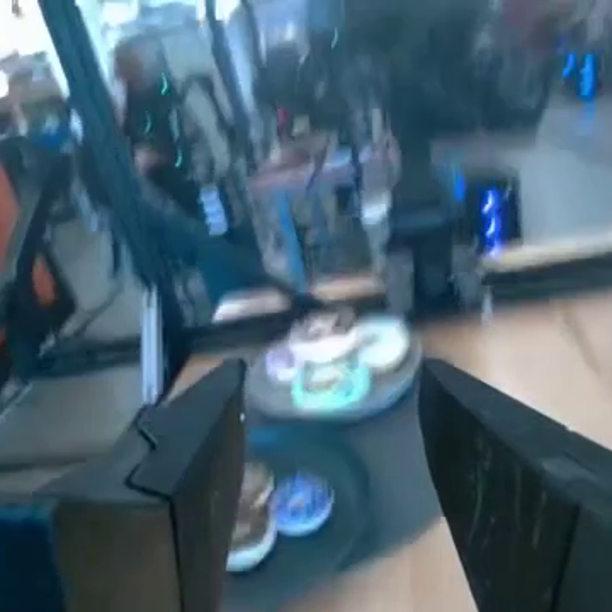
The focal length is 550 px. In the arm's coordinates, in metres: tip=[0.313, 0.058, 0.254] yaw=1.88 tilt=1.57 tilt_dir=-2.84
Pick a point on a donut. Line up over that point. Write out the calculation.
Donut: pixel (301, 504)
Spot straight below the gripper: below the image
Error right in the image: about -0.050 m
Error up in the image: about 0.248 m
Image right, in the arm's axes = (cos(yaw), sin(yaw)) = (cos(1.88), sin(1.88)) = (-0.304, 0.953)
Image up, in the arm's axes = (-sin(yaw), cos(yaw)) = (-0.953, -0.304)
Move = error right * image right + error up * image up = -0.050 * (-0.304, 0.953) + 0.248 * (-0.953, -0.304) = (-0.221, -0.123) m
New position = tip + move = (0.313, 0.058) + (-0.221, -0.123) = (0.092, -0.065) m
Distance to move = sqrt((-0.221)^2 + (-0.123)^2) = 0.253 m
Already lined up (within 0.02 m)? 0.253 >= 0.02, so no
